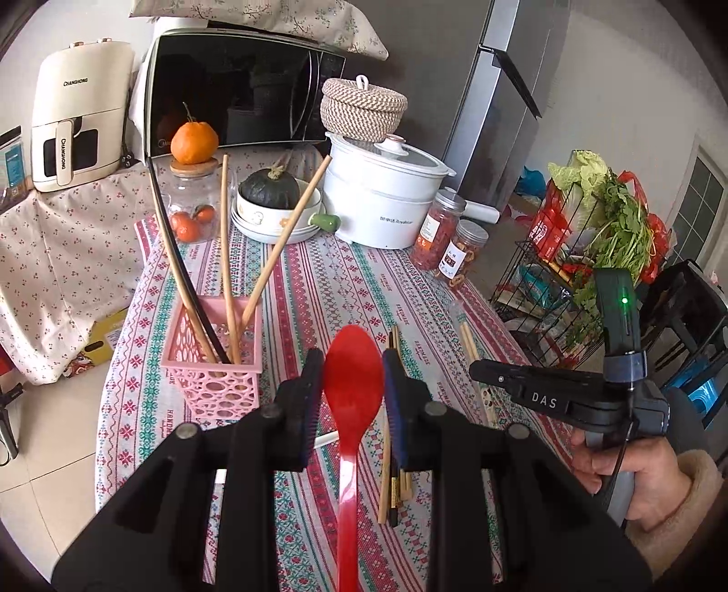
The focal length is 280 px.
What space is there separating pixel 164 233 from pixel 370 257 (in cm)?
36.6

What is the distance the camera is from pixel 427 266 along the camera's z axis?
51.4 centimetres

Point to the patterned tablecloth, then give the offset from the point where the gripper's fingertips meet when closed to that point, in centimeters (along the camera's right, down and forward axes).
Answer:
[318,282], offset (-5.0, -4.2, 28.8)

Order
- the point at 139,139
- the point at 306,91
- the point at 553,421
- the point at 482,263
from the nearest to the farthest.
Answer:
the point at 553,421 → the point at 139,139 → the point at 306,91 → the point at 482,263

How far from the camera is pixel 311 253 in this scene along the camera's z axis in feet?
1.55

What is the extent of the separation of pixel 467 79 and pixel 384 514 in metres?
0.82

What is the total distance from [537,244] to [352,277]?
39.9 cm

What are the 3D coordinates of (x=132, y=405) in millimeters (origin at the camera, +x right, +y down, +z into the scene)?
(-223, 120, 200)

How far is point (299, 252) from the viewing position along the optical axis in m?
0.47

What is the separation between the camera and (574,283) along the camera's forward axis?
38.7 cm

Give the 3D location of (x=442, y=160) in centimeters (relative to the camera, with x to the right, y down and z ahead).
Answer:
(23.5, -32.7, 64.8)

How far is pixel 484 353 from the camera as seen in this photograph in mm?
384

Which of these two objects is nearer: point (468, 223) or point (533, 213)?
point (468, 223)

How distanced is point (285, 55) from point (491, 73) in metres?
0.47

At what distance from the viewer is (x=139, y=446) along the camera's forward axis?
0.17 metres

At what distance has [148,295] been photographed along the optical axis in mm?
305

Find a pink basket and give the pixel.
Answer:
(213,359)

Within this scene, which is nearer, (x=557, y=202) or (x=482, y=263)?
(x=557, y=202)

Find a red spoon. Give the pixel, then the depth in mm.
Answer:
(352, 387), 116 mm

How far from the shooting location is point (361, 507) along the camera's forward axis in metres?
0.19
